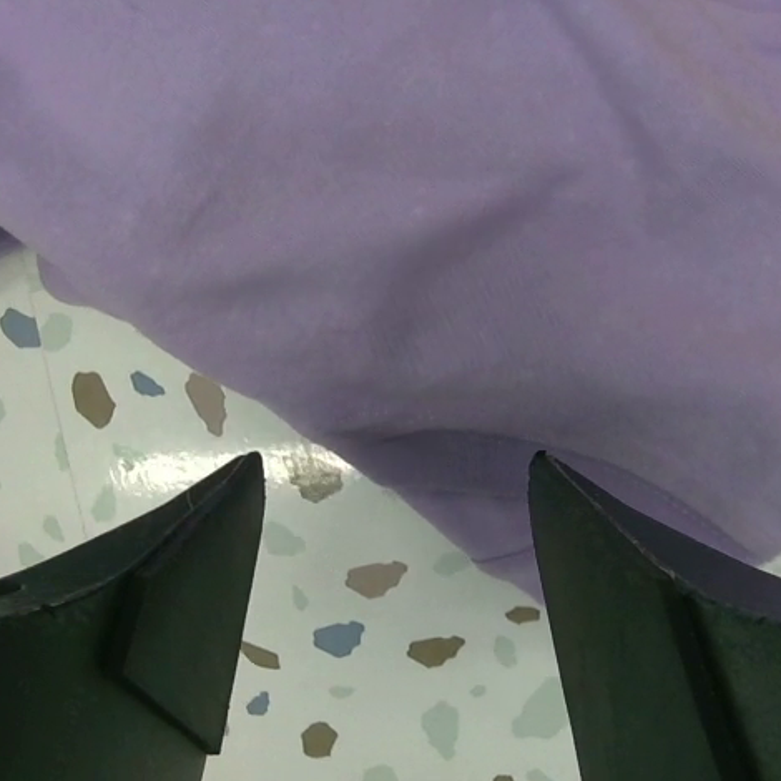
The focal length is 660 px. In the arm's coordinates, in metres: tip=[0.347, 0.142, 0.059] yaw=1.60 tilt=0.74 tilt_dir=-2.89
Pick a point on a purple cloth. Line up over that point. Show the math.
Purple cloth: pixel (471, 226)
Where the gripper would land: (420, 438)
Gap right in the image ≈ 0.016 m
Gap up in the image ≈ 0.056 m
Image right, in the arm's axes = (cos(yaw), sin(yaw)) = (cos(1.60), sin(1.60)) = (-0.029, 1.000)
Image up, in the arm's axes = (-sin(yaw), cos(yaw)) = (-1.000, -0.029)
Move = gap right × image right + gap up × image up = 0.016 × (-0.029, 1.000) + 0.056 × (-1.000, -0.029) = (-0.056, 0.014) m
New position = tip + move = (0.347, 0.142) + (-0.056, 0.014) = (0.291, 0.156) m
Distance to move = √((-0.056)² + 0.014²) = 0.058 m
Lined up before the move (within 0.02 m)? 0.058 ≥ 0.02, so no
